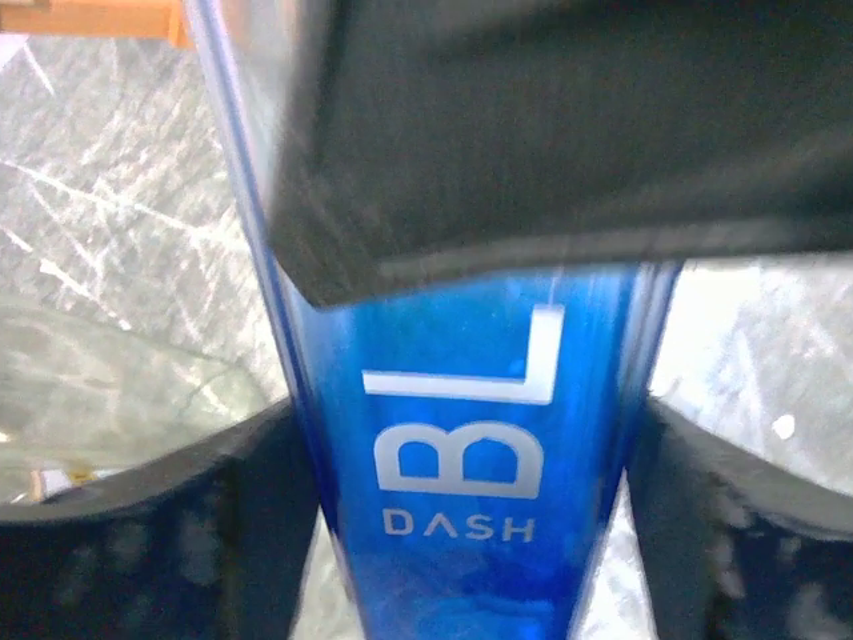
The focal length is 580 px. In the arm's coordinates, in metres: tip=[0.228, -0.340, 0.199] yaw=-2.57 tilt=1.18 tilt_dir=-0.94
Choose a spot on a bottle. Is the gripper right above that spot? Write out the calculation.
Bottle: pixel (464, 400)
Where the gripper would land: (477, 391)
Offset right in the picture ≈ 0.009 m, ignoring height (the point only appears left of the landing spot because of the viewpoint)
Offset up in the picture ≈ -0.012 m
Picture right, in the arm's axes = (cos(yaw), sin(yaw)) = (cos(-2.57), sin(-2.57)) = (-0.841, -0.541)
Picture up, in the arm's axes = (-sin(yaw), cos(yaw)) = (0.541, -0.841)
Move = offset right × picture right + offset up × picture up = 0.009 × (-0.841, -0.541) + (-0.012) × (0.541, -0.841) = (-0.014, 0.005) m
New position = tip + move = (0.228, -0.340) + (-0.014, 0.005) = (0.214, -0.335) m
Distance to move = √((-0.014)² + 0.005²) = 0.015 m
Lined up (within 0.02 m)? 0.015 < 0.02, so yes
